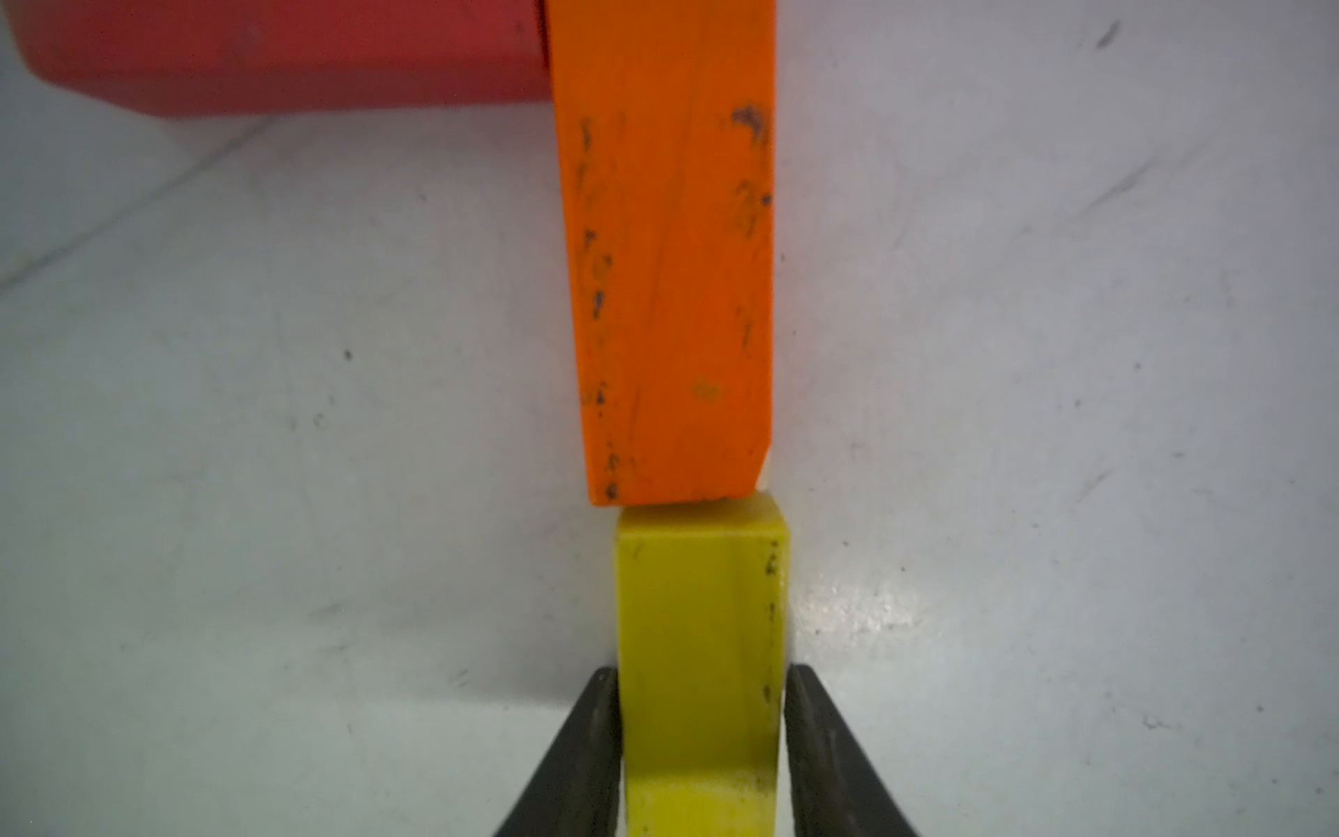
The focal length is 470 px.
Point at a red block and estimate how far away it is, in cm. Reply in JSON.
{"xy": [274, 52], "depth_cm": 5.2}
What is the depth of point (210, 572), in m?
0.082
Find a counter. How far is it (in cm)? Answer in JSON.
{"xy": [289, 434], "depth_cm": 7.6}
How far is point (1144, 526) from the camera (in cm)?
9.0
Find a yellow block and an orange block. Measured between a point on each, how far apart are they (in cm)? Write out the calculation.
Yellow block: pixel (700, 595), depth ≈ 7.4 cm
Orange block: pixel (671, 252), depth ≈ 5.9 cm
Offset across the image ≈ 4.5 cm
Depth offset = 7.4 - 5.9 = 1.5 cm
Total distance = √(offset across the image² + depth offset²) = √(4.5² + 1.5²) = 4.7 cm
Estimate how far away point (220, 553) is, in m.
0.081
